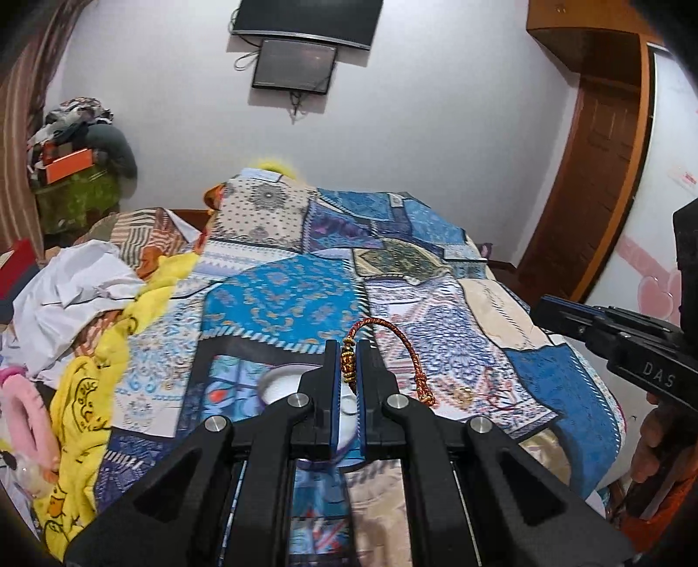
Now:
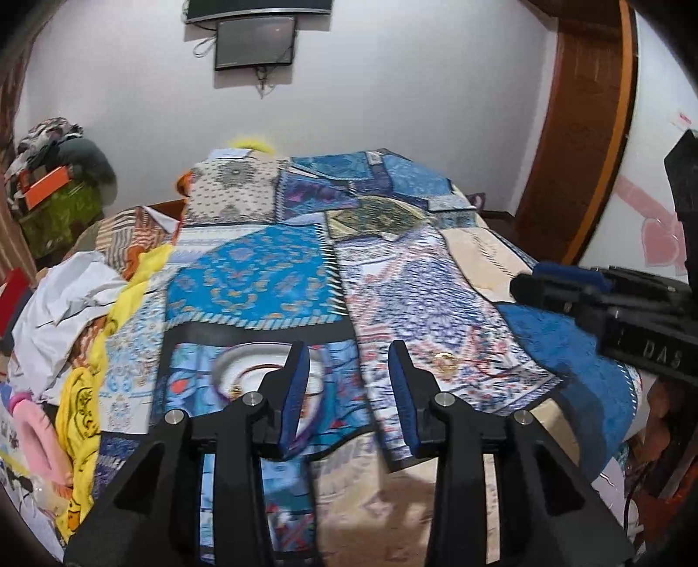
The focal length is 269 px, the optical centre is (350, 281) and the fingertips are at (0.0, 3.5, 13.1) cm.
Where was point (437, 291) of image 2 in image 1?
[457, 334]
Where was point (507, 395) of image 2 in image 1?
[513, 424]
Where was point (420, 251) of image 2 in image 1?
[442, 298]
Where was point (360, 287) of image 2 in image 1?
[387, 324]
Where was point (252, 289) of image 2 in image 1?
[289, 314]
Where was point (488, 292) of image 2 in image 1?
[498, 339]
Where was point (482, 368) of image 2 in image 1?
[492, 402]
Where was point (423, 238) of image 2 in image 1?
[444, 286]
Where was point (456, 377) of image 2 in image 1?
[472, 407]
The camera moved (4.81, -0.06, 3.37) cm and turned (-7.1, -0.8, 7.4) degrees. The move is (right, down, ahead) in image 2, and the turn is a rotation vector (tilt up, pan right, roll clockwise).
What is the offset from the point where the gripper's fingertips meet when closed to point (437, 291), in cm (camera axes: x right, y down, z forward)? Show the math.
In image 1: (457, 334)
Lens distortion: too large to triangulate
Depth: about 27.7 cm
Right of the camera: about 9.4 cm
Down from the camera: about 1.0 cm
Offset = (right, down, depth) - fingertips = (9.4, 1.0, 27.7) - (0.0, 3.5, 13.1) = (9.4, -2.5, 14.6) cm
If I closed now, would that point be between the fingertips? no
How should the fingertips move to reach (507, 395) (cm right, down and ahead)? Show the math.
In image 1: (513, 424)
Lens distortion: too large to triangulate
Depth: about 17.9 cm
Right of the camera: about 13.0 cm
Down from the camera: about 9.4 cm
Offset = (right, down, depth) - fingertips = (13.0, 9.4, 17.9) - (0.0, 3.5, 13.1) = (13.0, 5.9, 4.8) cm
If I closed now, would that point be between the fingertips? no
